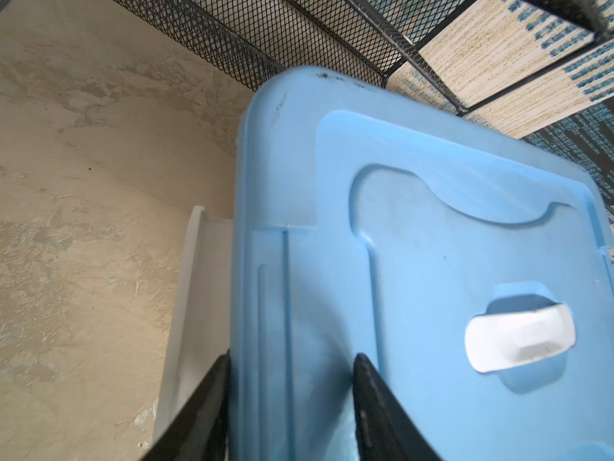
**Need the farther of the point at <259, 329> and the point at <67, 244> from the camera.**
the point at <67, 244>

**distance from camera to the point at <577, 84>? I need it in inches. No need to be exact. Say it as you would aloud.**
twelve inches

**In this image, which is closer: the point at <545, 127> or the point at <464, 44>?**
the point at <464, 44>

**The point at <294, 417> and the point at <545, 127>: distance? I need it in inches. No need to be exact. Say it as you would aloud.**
nineteen inches

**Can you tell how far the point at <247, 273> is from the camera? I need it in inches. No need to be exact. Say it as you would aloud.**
three inches

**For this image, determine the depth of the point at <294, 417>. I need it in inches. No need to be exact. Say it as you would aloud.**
three inches

